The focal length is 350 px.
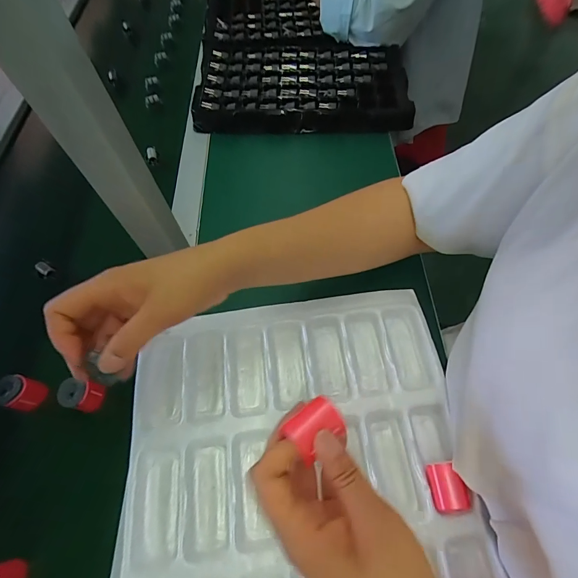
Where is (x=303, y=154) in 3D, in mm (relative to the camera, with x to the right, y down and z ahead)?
(27, -239, 615)

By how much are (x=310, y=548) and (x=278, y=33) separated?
0.782m

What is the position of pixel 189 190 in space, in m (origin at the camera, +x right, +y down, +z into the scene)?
(-0.184, -0.185, 0.662)

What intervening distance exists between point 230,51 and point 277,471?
709mm

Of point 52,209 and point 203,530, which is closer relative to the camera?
point 203,530

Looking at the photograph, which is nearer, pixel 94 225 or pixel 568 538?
pixel 568 538

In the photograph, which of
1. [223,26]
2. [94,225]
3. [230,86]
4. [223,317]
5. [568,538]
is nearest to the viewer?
[568,538]

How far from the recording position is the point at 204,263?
28.5cm

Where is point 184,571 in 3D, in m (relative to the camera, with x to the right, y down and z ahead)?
(-0.086, 0.234, 0.316)

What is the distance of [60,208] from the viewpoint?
17.43 inches

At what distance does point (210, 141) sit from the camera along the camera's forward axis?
1.937ft

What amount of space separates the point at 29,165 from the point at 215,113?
0.909ft

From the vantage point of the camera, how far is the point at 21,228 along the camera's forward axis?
1.443 feet

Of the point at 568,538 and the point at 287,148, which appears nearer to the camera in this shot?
the point at 568,538

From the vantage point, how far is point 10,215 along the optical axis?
428mm

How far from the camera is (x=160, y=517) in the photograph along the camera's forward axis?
1.111ft

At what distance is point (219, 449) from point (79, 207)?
0.332 metres

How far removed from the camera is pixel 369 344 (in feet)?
1.319

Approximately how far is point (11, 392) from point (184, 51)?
673 mm

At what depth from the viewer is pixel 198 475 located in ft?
1.157

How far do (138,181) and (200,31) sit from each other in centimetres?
58.7

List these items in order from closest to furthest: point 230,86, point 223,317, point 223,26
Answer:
point 223,317 < point 230,86 < point 223,26

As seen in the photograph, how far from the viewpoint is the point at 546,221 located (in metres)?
0.231
